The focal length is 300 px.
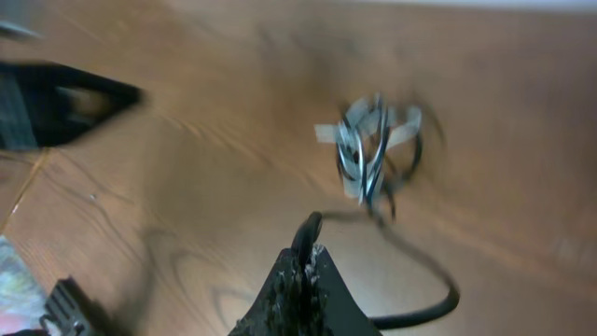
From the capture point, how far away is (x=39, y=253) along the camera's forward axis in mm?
701

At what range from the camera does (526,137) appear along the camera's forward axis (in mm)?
365

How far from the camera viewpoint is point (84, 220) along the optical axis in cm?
67.0

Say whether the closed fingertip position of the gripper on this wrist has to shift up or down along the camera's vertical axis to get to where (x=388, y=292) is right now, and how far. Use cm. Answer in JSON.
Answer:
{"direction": "down", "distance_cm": 12.2}

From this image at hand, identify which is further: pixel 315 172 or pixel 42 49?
pixel 42 49

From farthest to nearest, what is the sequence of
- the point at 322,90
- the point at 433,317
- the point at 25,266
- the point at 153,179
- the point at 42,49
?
the point at 42,49 > the point at 25,266 > the point at 153,179 > the point at 322,90 > the point at 433,317

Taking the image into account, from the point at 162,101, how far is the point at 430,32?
1.840ft

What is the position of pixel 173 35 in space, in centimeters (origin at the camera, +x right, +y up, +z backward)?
(-30.5, 32.7, -75.3)

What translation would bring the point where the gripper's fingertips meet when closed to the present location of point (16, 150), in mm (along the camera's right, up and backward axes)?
(-208, 47, -128)

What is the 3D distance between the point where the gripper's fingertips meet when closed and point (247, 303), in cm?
39.8

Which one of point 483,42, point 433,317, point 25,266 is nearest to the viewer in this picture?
point 433,317

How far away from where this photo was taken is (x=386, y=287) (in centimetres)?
37.8

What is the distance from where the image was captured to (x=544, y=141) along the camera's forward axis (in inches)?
14.02

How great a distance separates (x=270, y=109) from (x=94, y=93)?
0.32 metres

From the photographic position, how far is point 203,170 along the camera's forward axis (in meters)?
0.57

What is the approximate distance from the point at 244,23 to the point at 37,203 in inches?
27.46

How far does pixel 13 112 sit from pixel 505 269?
476mm

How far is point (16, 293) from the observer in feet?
2.27

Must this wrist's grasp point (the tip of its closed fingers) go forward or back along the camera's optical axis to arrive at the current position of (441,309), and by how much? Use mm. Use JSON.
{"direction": "forward", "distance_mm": 252}

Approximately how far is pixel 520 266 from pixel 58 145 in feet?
1.51

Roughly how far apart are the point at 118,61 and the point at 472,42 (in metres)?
0.85

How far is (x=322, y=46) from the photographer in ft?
1.78

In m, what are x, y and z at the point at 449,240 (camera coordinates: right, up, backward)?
(0.186, -0.090, -0.365)

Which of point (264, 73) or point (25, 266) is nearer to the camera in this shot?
point (264, 73)

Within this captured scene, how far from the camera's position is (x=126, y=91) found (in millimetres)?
278

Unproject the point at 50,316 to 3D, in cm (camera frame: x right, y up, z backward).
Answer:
(-47.9, -29.4, -58.7)

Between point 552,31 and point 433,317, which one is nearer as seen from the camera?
point 433,317
